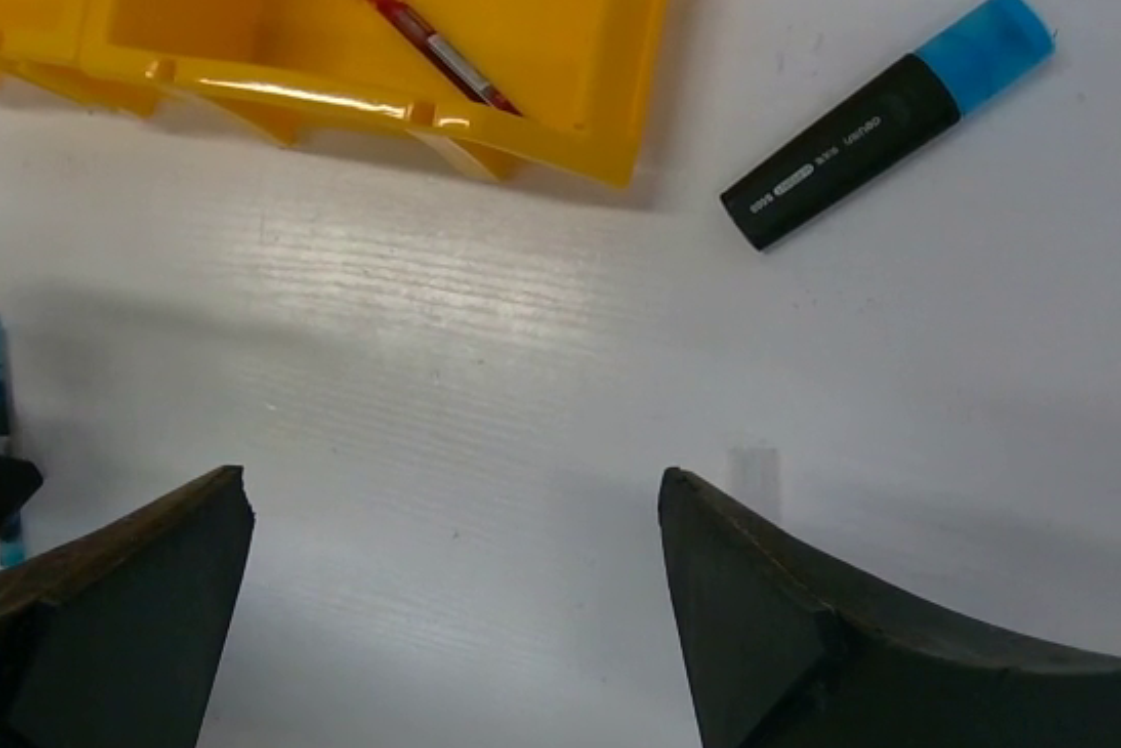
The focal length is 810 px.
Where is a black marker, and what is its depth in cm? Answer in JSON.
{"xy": [945, 80], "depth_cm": 24.8}
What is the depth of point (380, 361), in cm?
31.8
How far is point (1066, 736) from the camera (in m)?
0.05
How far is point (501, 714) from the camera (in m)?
0.31
